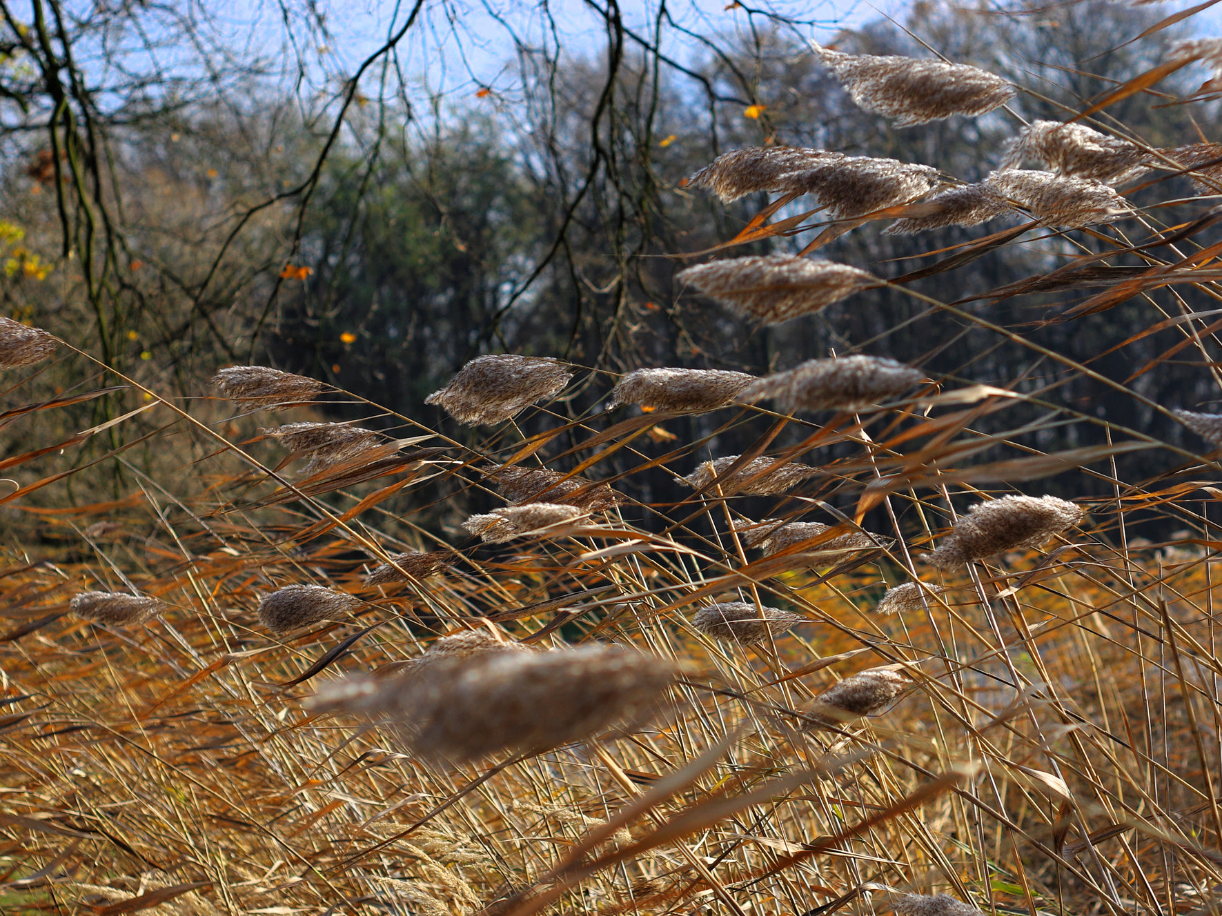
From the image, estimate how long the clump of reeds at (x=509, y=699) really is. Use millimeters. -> 230 mm.
